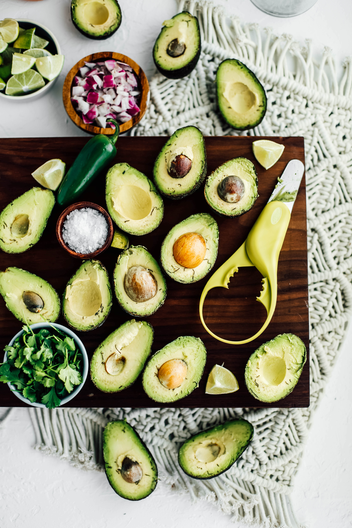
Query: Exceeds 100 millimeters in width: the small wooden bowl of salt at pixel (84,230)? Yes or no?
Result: No.
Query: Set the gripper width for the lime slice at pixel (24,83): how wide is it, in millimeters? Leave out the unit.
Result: 25
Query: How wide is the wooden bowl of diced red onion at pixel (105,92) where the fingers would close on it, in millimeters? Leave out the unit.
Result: 99
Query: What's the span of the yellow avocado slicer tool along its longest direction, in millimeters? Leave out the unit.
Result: 226
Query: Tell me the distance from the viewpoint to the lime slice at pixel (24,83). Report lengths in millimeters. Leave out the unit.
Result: 644
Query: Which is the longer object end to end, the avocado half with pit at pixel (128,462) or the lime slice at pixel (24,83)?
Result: avocado half with pit
